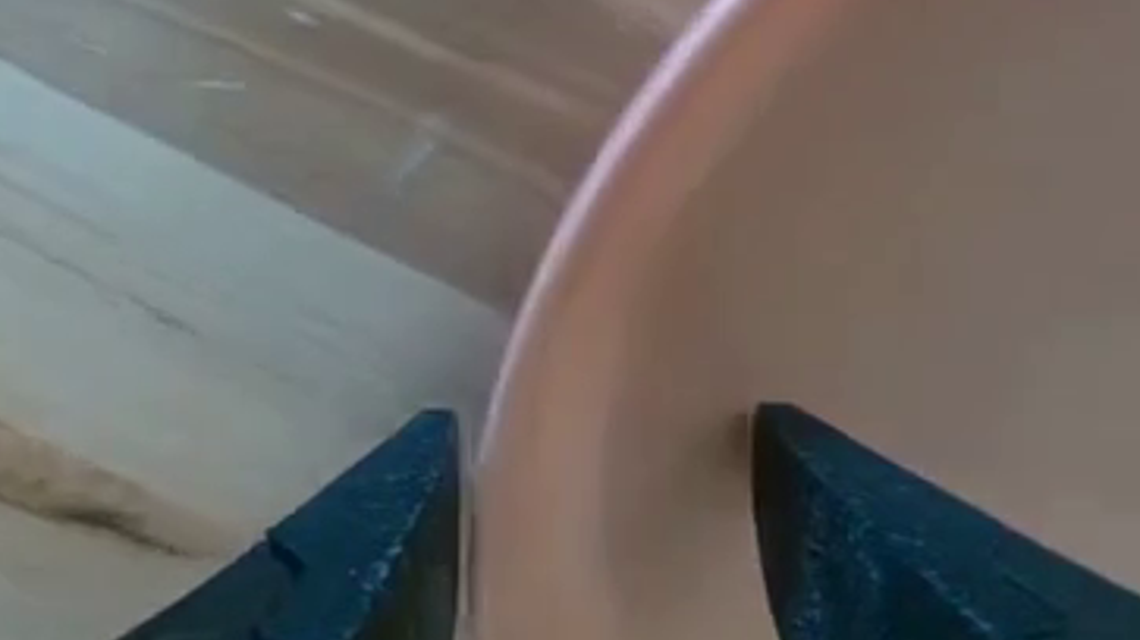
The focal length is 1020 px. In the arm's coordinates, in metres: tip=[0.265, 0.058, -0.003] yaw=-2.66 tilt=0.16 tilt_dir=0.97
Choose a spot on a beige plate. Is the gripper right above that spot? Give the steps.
Beige plate: at (1044, 183)
Spot straight below the gripper: (616, 436)
Error right in the picture ~ 0.041 m
Error up in the picture ~ 0.028 m
Picture right, in the arm's axes = (cos(yaw), sin(yaw)) = (cos(-2.66), sin(-2.66)) = (-0.886, -0.463)
Picture up, in the arm's axes = (-sin(yaw), cos(yaw)) = (0.463, -0.886)
Move = error right * picture right + error up * picture up = 0.041 * (-0.886, -0.463) + 0.028 * (0.463, -0.886) = (-0.023, -0.044) m
Goal = tip + move = (0.265, 0.058) + (-0.023, -0.044) = (0.242, 0.014) m
Length of the move = sqrt((-0.023)**2 + (-0.044)**2) = 0.050 m
Lined up (within 0.02 m)? 0.050 >= 0.02, so no
